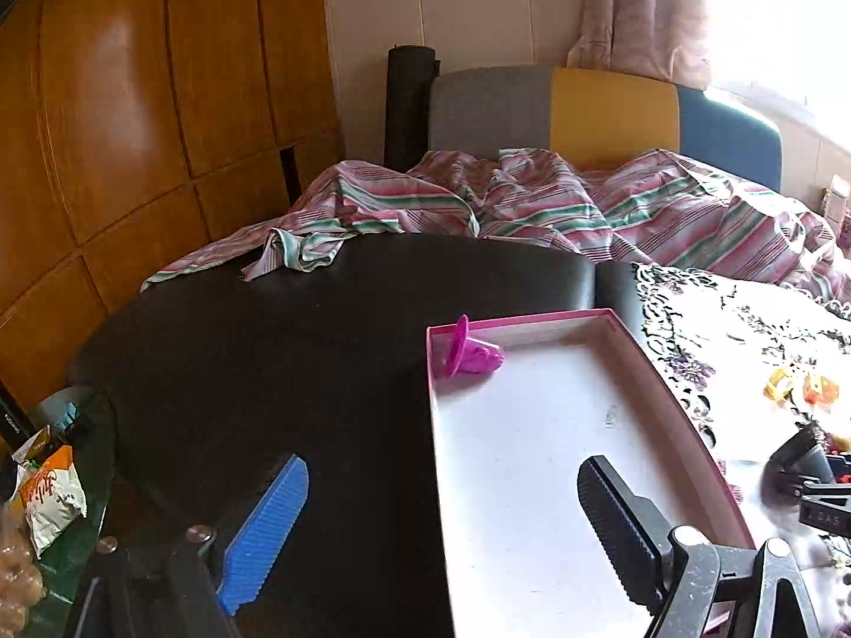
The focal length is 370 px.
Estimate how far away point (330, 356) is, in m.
0.370
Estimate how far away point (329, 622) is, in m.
0.170
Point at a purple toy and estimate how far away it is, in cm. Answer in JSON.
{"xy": [475, 355], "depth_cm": 30.1}
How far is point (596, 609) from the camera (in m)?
0.161
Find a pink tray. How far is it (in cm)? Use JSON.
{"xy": [564, 473], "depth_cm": 23.8}
